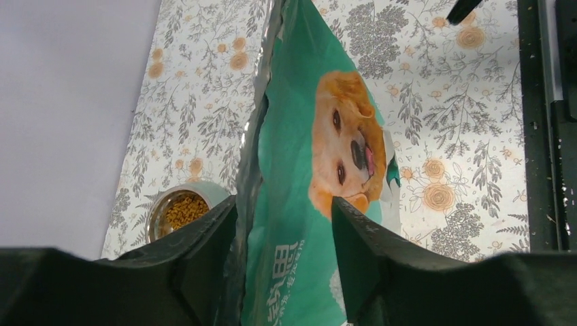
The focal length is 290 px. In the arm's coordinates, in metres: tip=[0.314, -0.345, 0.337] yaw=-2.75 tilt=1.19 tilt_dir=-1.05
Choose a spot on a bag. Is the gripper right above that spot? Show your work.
Bag: at (325, 142)
Where the gripper would land: (285, 202)
Offset right in the image ≈ 0.016 m
Offset up in the image ≈ 0.042 m
Image right, in the arm's axes = (cos(yaw), sin(yaw)) = (cos(-2.75), sin(-2.75)) = (-0.924, -0.382)
Image up, in the arm's axes = (-sin(yaw), cos(yaw)) = (0.382, -0.924)
Move = offset right · image right + offset up · image up = 0.016 · (-0.924, -0.382) + 0.042 · (0.382, -0.924) = (0.001, -0.045) m
Goal = tip + move = (0.314, -0.345) + (0.001, -0.045) = (0.315, -0.390) m
Distance to move = √(0.001² + (-0.045)²) = 0.045 m
Lined up (within 0.02 m)? 0.045 ≥ 0.02, so no
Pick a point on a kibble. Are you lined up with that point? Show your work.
Kibble: at (189, 208)
Where the gripper would land: (285, 202)
Offset right in the image ≈ -0.269 m
Offset up in the image ≈ 0.049 m (as if seen from straight overhead; perspective puts the point's pixel below the landing spot)
Image right, in the arm's axes = (cos(yaw), sin(yaw)) = (cos(-2.75), sin(-2.75)) = (-0.924, -0.382)
Image up, in the arm's axes = (-sin(yaw), cos(yaw)) = (0.382, -0.924)
Move = offset right · image right + offset up · image up = -0.269 · (-0.924, -0.382) + 0.049 · (0.382, -0.924) = (0.267, 0.057) m
Goal = tip + move = (0.314, -0.345) + (0.267, 0.057) = (0.581, -0.288) m
Distance to move = √(0.267² + 0.057²) = 0.273 m
Lined up (within 0.02 m)? 0.273 ≥ 0.02, so no
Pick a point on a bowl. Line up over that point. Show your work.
Bowl: at (213, 193)
Where the gripper would land: (285, 202)
Offset right in the image ≈ -0.219 m
Offset up in the image ≈ 0.071 m
Image right, in the arm's axes = (cos(yaw), sin(yaw)) = (cos(-2.75), sin(-2.75)) = (-0.924, -0.382)
Image up, in the arm's axes = (-sin(yaw), cos(yaw)) = (0.382, -0.924)
Move = offset right · image right + offset up · image up = -0.219 · (-0.924, -0.382) + 0.071 · (0.382, -0.924) = (0.229, 0.018) m
Goal = tip + move = (0.314, -0.345) + (0.229, 0.018) = (0.543, -0.327) m
Distance to move = √(0.229² + 0.018²) = 0.230 m
Lined up already (within 0.02 m)? 0.230 ≥ 0.02, so no
